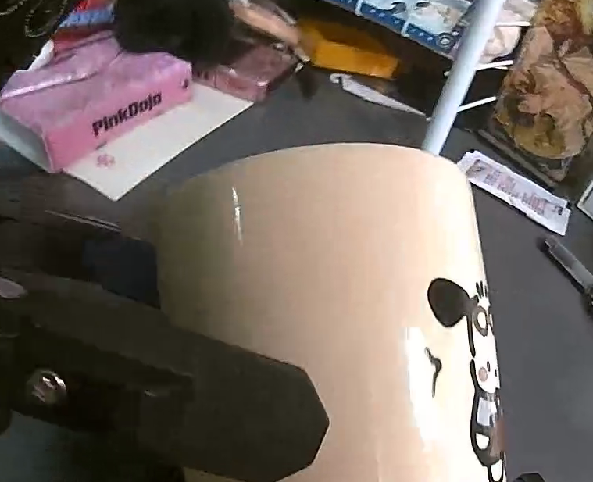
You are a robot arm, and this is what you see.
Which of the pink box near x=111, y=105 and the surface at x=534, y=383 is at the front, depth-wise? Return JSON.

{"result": "surface at x=534, y=383"}

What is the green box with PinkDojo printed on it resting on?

The PinkDojo box is pink, not green; it's on a white sheet.

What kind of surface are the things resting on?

A dark grey tabletop

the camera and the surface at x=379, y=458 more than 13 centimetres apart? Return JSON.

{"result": false}

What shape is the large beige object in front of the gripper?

It is rounded like a cylinder, with a curved, glossy side.

